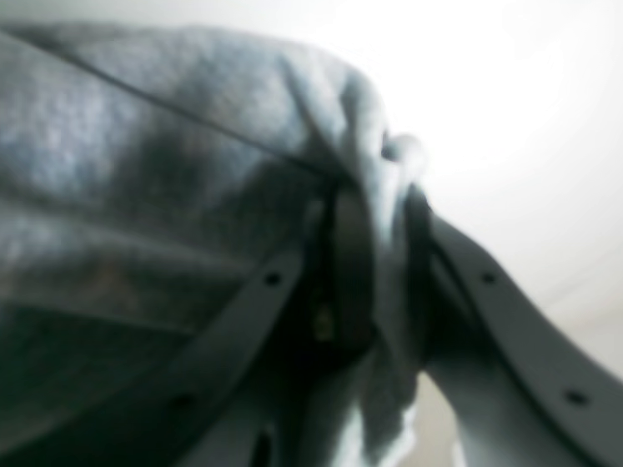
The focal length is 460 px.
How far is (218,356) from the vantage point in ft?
0.23

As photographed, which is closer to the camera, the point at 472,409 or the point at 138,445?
the point at 138,445

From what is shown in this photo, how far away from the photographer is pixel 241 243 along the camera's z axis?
127 millimetres

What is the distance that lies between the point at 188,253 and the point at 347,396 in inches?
2.33

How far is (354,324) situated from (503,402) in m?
0.04

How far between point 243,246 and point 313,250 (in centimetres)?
3.4

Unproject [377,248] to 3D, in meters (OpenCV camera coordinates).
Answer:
(0.014, 0.003, 0.096)

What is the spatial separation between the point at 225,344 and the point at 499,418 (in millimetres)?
43

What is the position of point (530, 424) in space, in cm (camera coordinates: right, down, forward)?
(2.9, 2.5, 5.6)

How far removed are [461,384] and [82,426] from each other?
5.8cm

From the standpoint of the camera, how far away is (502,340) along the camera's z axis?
0.07 meters

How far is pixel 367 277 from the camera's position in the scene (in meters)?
0.10

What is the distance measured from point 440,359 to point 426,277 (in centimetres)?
1.7

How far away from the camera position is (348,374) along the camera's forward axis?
97mm

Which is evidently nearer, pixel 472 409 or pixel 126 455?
pixel 126 455

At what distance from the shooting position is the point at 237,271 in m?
0.13

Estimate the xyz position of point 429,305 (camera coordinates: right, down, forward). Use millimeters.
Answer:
(25, 15, 94)

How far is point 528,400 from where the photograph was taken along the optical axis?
2.21 inches

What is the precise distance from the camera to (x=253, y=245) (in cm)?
12.6

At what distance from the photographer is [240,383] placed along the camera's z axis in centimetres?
6.5
